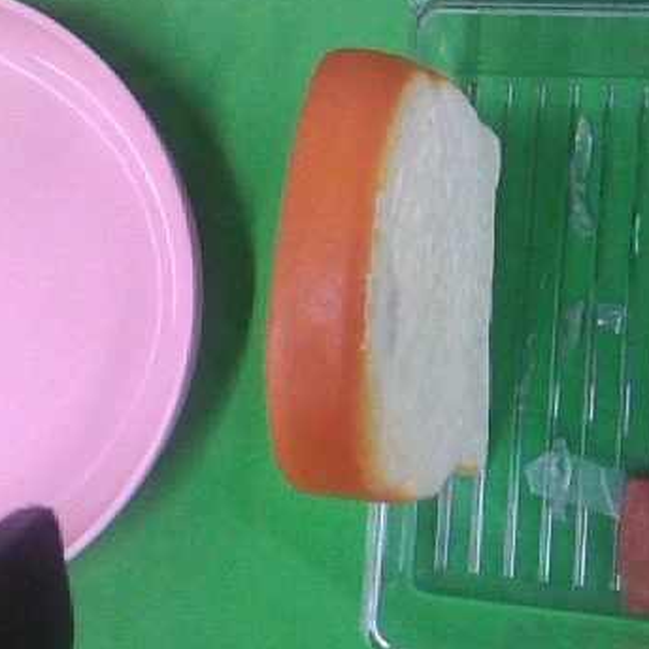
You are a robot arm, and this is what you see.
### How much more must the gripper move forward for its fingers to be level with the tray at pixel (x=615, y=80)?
Roughly 0.208 m.

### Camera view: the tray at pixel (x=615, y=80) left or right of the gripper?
Right.

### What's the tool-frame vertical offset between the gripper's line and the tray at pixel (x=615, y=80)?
That's 0.034 m up, gripper frame.

